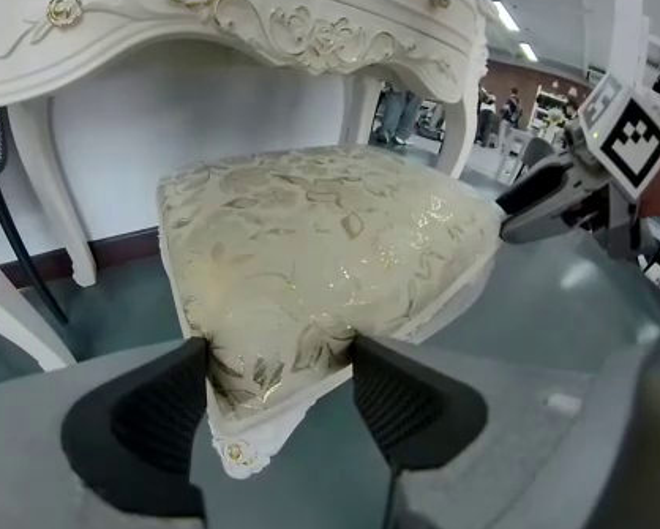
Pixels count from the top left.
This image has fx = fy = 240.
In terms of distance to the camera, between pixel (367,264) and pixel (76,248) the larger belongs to pixel (76,248).
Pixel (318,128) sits 722 mm from the camera.
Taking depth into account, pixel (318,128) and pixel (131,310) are 796 mm apart.
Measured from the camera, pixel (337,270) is 112 mm away.
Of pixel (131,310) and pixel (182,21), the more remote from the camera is pixel (131,310).
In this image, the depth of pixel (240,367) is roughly 85 mm.
